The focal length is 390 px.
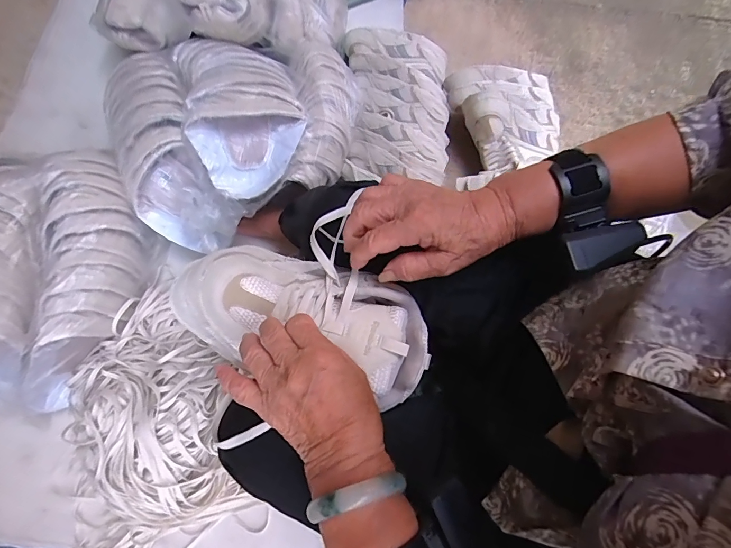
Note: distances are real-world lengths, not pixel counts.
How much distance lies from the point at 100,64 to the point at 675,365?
111.0cm

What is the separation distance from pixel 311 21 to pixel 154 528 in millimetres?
957

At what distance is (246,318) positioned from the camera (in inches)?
13.49

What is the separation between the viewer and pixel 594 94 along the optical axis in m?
0.967

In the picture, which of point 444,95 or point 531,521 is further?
point 444,95

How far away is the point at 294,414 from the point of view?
0.269m

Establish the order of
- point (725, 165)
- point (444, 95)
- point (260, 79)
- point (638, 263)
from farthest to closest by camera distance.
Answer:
point (444, 95) > point (260, 79) > point (638, 263) > point (725, 165)

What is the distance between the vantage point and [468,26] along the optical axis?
1.012 meters

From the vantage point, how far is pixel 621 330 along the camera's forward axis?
0.224 m

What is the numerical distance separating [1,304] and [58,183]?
20.7cm

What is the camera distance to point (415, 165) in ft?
2.349

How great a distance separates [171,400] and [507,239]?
535 millimetres

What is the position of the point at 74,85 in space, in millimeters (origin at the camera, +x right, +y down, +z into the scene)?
(-637, -413, 860)

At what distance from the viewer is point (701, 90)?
3.326 ft

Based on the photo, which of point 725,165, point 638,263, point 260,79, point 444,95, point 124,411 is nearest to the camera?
point 725,165

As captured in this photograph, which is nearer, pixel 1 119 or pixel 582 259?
pixel 582 259

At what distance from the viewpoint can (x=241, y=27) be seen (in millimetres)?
733

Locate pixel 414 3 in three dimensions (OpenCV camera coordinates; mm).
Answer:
(125, -688, 1002)

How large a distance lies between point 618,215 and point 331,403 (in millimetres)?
265

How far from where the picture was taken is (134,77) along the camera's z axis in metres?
0.726

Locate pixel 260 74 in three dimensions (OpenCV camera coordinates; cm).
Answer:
(-18.4, -34.8, 68.7)

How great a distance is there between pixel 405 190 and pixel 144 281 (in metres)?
0.595
